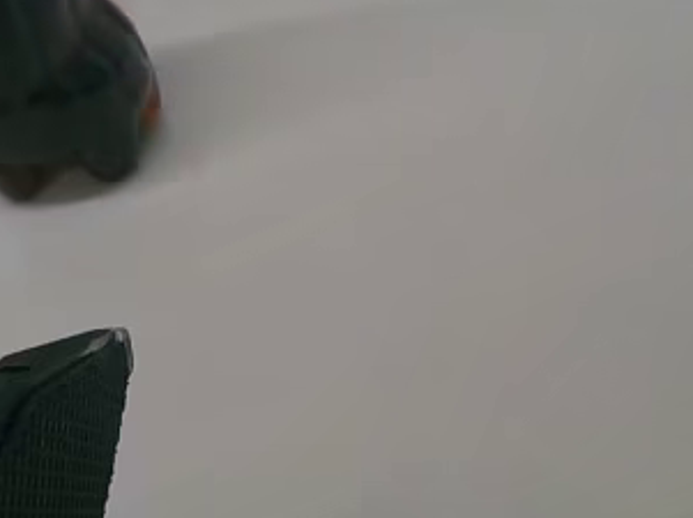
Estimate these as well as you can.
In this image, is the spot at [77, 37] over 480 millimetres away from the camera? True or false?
False.

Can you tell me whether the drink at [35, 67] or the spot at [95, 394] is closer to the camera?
The spot at [95, 394].

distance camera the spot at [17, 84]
222 millimetres.

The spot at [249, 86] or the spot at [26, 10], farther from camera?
The spot at [249, 86].

